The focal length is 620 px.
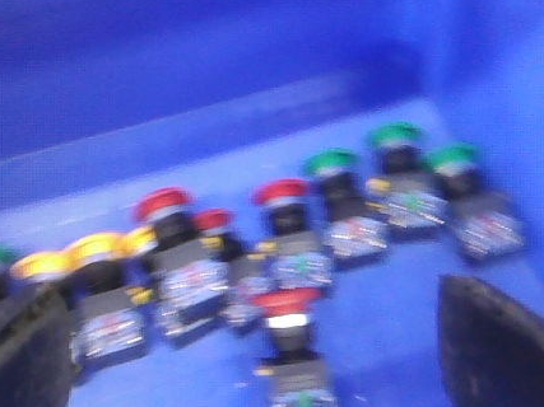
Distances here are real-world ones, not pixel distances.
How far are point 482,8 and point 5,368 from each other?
364 mm

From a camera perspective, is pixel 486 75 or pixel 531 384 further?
pixel 486 75

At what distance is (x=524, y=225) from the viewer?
1.342ft

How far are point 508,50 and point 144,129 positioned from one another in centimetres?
25.7

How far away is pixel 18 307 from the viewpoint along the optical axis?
9.6 cm

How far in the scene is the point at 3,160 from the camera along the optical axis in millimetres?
452

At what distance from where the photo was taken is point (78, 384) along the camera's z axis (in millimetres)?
381

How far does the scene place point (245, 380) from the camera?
38.5cm

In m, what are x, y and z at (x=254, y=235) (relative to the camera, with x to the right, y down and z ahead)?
(-0.012, 0.022, 0.428)

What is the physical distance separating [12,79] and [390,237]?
266mm

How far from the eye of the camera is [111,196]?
442mm

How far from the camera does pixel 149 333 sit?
39.6 cm

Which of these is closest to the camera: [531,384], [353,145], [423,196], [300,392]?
[531,384]

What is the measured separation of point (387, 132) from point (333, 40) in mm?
84

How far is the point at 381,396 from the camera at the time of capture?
382 millimetres

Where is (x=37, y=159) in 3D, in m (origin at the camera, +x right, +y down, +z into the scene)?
(-0.172, -0.032, 0.454)

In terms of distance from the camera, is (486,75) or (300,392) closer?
(300,392)

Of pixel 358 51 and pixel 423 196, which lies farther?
pixel 358 51

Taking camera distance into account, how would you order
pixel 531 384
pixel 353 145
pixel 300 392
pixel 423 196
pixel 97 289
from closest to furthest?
pixel 531 384
pixel 300 392
pixel 97 289
pixel 423 196
pixel 353 145

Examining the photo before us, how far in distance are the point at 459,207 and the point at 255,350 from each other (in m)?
0.158

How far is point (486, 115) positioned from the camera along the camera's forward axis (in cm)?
41.2

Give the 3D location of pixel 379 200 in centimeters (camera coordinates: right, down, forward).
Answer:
(7.1, -0.2, 42.1)

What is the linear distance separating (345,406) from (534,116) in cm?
20.1
